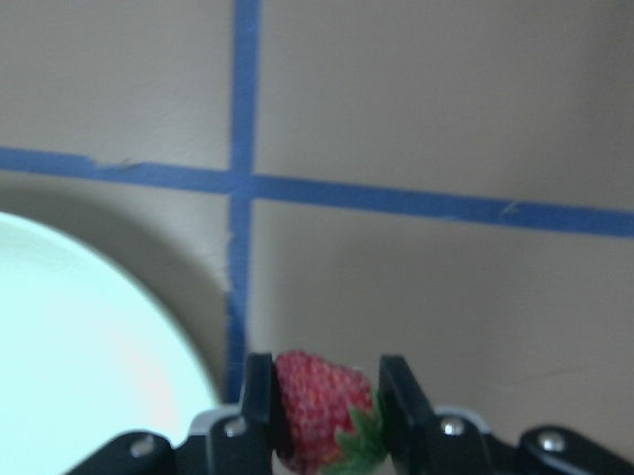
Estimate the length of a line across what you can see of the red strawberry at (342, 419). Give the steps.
Real size ≈ 2.4 cm
Edges: (288, 421), (382, 419)
Size in the image = √((382 − 288)² + (421 − 419)²) = 94 px
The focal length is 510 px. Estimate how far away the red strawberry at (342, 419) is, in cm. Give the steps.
Depth = focal length × real size ÷ size in the image = 510 × 2.4 ÷ 94 = 13.0 cm
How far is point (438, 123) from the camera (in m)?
0.181
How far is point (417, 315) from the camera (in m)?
0.204
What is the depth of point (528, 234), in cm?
18.7
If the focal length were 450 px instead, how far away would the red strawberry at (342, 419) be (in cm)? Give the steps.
Depth = focal length × real size ÷ size in the image = 450 × 2.4 ÷ 94 = 11.5 cm
